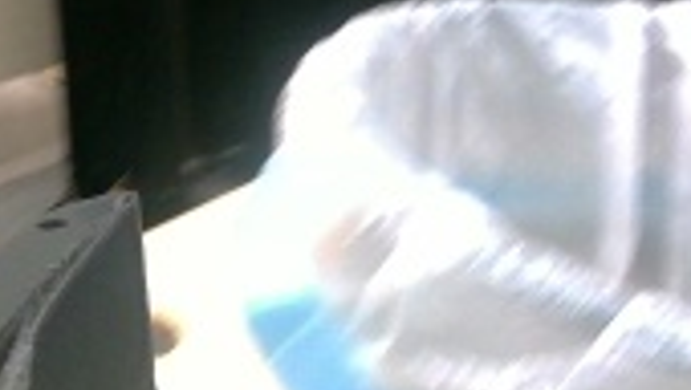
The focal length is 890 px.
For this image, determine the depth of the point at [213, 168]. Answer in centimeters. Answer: 192.0
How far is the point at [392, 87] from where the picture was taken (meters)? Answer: 0.290
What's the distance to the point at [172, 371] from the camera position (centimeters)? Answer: 52.4
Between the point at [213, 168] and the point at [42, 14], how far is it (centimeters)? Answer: 47.1
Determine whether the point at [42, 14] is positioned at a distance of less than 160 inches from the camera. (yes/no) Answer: yes
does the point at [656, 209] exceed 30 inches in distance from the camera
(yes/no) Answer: no
